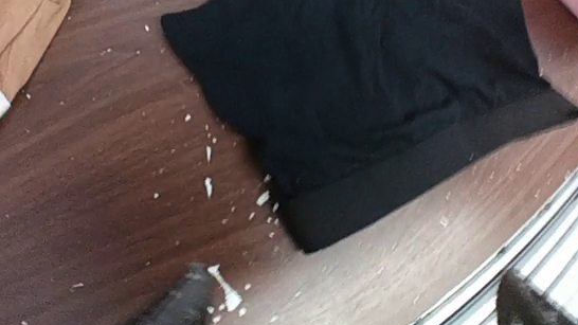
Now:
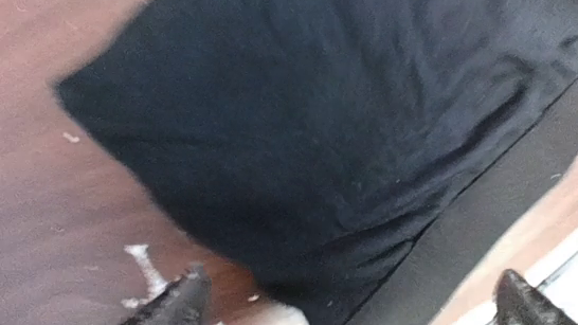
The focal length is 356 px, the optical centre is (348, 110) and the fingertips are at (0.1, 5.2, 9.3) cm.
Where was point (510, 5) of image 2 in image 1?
[448, 46]
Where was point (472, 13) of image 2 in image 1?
[421, 45]
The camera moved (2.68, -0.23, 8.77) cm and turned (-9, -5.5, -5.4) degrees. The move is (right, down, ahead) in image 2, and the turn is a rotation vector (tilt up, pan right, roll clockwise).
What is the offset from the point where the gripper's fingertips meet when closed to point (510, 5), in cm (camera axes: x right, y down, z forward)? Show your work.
Match in image 1: (448, 46)
Lens distortion: too large to triangulate
Depth by eye ≈ 20.7 cm
Right of the camera ≈ 10.5 cm
Down from the camera ≈ -6.8 cm
Offset = (right, down, depth) - fingertips = (10.5, -6.8, 20.7) - (0.1, 5.2, 9.3) = (10.4, -12.0, 11.4) cm
Between the fingers? no
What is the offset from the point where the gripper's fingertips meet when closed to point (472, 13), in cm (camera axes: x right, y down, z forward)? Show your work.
Match in image 1: (421, 45)
Lens distortion: too large to triangulate
Depth by eye ≈ 19.8 cm
Right of the camera ≈ 7.4 cm
Down from the camera ≈ -5.8 cm
Offset = (right, down, depth) - fingertips = (7.4, -5.8, 19.8) - (0.1, 5.2, 9.3) = (7.3, -11.0, 10.5) cm
Between the fingers? no
